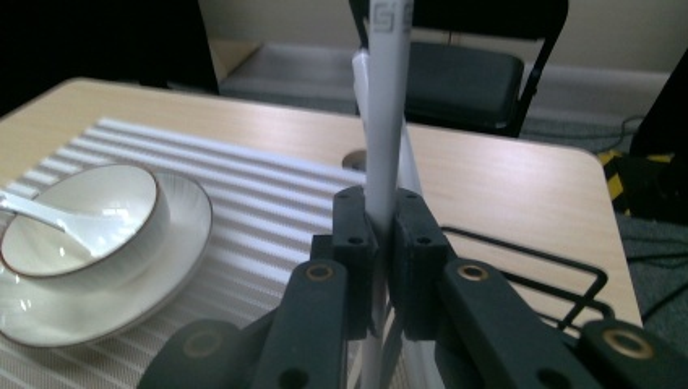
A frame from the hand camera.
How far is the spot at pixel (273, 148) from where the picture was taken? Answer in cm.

About 43.2 cm.

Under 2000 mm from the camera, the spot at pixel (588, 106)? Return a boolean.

true

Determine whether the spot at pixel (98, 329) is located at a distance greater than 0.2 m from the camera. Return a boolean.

true

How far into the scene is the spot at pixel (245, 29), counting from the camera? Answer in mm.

Roughly 1633 mm from the viewpoint.

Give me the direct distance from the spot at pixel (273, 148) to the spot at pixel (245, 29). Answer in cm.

My estimate is 144.1 cm.

